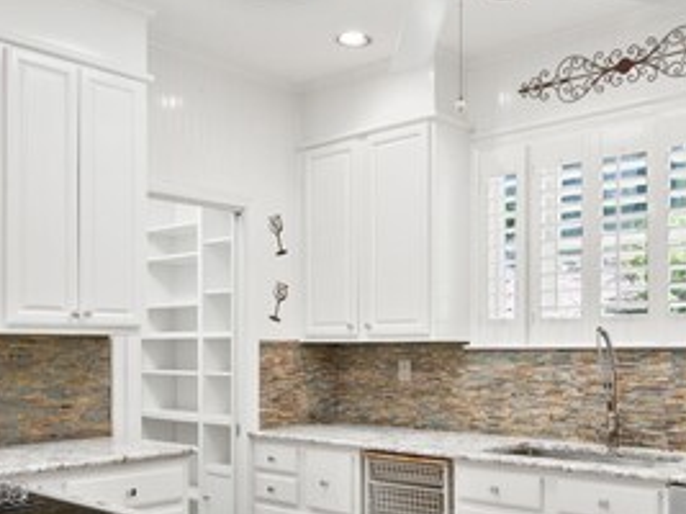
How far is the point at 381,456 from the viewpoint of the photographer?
374 centimetres

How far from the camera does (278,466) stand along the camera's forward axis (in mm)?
4222

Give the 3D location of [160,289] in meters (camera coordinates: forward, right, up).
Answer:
(5.76, -1.24, -0.24)

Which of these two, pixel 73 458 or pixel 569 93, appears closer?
pixel 73 458

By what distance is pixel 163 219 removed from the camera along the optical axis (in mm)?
5759

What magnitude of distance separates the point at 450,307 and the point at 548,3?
144cm

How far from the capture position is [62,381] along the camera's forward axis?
3.80 meters

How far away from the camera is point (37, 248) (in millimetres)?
3313

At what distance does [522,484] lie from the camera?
3.21 metres

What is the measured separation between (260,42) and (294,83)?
62 centimetres

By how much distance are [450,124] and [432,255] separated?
26.7 inches

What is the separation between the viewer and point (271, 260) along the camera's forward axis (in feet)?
15.2

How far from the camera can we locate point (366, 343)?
178 inches

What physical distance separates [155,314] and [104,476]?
258 cm

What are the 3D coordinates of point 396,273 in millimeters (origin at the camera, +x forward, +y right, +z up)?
(4205, 283, -96)

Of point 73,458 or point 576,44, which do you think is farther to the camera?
point 576,44

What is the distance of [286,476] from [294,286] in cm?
109

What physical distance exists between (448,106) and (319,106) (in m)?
0.83

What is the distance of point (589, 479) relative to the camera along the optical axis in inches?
118

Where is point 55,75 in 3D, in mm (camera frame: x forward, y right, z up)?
(3448, -1131, 700)

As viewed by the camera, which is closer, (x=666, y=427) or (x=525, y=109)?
(x=666, y=427)
